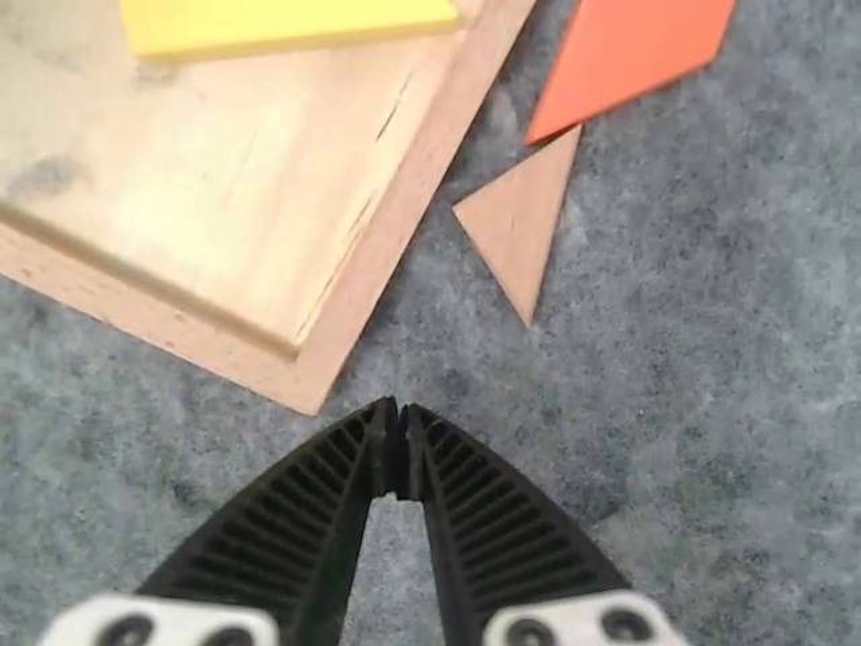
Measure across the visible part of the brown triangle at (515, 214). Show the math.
True size: about 2.4 cm
Edges: (461, 200), (556, 225)
Size in pixels = sqrt((556 - 461)^2 + (225 - 200)^2) = 98 px
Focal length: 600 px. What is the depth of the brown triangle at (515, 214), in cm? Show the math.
Distance = focal length * true size / size in pixels = 600 * 2.4 / 98 = 14.7 cm
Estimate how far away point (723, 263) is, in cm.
16.0
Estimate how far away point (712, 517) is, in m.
0.17
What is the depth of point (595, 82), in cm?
14.2
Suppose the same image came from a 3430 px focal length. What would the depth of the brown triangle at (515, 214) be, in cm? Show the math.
Distance = focal length * true size / size in pixels = 3430 * 2.4 / 98 = 84.0 cm
